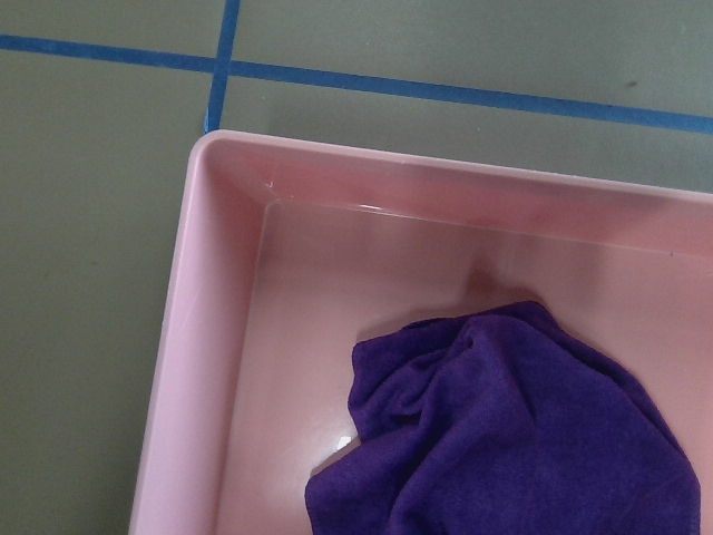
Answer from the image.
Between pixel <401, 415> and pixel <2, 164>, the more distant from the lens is pixel <2, 164>.
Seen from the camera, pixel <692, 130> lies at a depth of 0.32 metres.
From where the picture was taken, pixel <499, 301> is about 0.31 metres away.
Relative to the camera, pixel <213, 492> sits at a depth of 0.31 metres.
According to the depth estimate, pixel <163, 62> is 0.34 metres from the camera.
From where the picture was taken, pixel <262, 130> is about 0.33 metres away.
